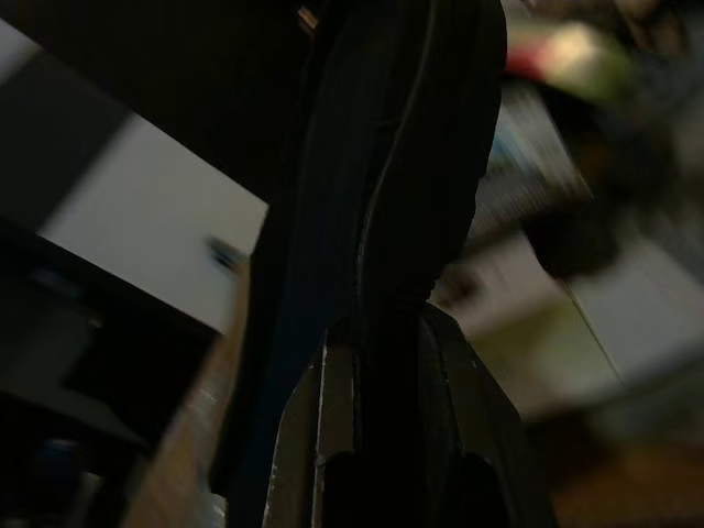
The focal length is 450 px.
**Pick the farther one: the spot at (637, 454) or the spot at (454, 252). Answer in a sentence.**
Of the spot at (637, 454) and the spot at (454, 252), the camera is farther from the spot at (637, 454).

**Looking at this photo, what's the depth of the spot at (488, 409), in cm? Answer in a sentence.**
From where the picture was taken, the spot at (488, 409) is about 7.1 centimetres away.

**Say whether the spot at (568, 410) is located less than 6 centimetres from the camera that shot this. Return a boolean.**
false

**What's the 3D distance the spot at (454, 252) to the spot at (637, 454), in cm? Answer in a sentence.**
The spot at (454, 252) and the spot at (637, 454) are 8.4 centimetres apart.

**At what distance from the camera does the spot at (453, 154) appear, in cm? Answer in a sentence.**
The camera is separated from the spot at (453, 154) by 9.8 centimetres.

